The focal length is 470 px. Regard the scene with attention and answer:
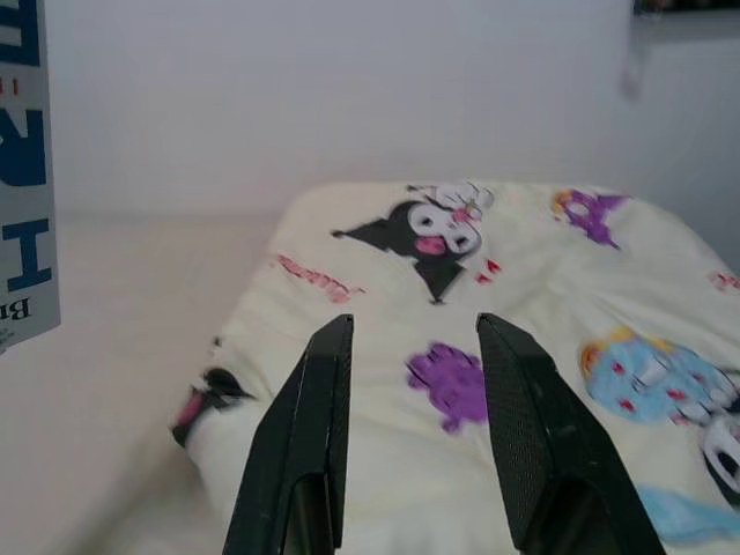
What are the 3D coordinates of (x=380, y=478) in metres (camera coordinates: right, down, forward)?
(0.007, 0.132, 0.298)

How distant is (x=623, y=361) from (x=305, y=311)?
1.129 feet

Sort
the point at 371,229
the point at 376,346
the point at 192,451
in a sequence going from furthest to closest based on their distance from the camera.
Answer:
the point at 371,229 → the point at 376,346 → the point at 192,451

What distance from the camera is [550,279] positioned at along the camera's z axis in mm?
598

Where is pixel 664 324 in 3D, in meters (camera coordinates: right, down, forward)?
(0.321, 0.057, 0.508)

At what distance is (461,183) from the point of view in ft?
2.459

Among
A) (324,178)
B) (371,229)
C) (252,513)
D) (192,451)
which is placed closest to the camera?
(252,513)

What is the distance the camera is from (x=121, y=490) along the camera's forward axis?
43.6 cm

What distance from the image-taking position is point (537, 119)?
0.788 m

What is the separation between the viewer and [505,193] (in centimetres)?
73.2

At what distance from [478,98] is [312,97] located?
280mm

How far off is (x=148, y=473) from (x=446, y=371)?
0.305m

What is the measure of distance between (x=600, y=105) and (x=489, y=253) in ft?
1.199

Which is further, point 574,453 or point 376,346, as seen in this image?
point 376,346

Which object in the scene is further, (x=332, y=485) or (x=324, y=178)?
(x=324, y=178)

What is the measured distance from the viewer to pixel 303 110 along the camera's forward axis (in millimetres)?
812

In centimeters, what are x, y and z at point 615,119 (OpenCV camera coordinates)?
(41.6, -25.8, 78.8)

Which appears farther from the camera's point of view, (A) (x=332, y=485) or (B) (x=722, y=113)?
(B) (x=722, y=113)

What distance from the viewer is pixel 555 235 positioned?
665mm

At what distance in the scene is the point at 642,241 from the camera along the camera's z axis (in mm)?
641

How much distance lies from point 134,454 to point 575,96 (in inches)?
31.93

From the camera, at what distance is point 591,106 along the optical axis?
0.782 metres

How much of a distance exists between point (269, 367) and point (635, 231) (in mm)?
531
